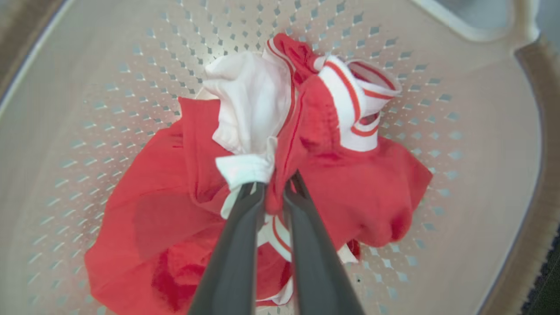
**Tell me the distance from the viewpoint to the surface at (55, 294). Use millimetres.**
Around 136 millimetres.

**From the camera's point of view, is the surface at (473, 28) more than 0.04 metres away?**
Yes.

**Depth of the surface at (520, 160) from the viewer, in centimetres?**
Around 10 centimetres.

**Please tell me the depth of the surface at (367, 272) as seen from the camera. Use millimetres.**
Around 155 millimetres.

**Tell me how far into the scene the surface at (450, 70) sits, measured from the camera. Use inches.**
Around 5 inches.

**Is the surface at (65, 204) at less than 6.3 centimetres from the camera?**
No.

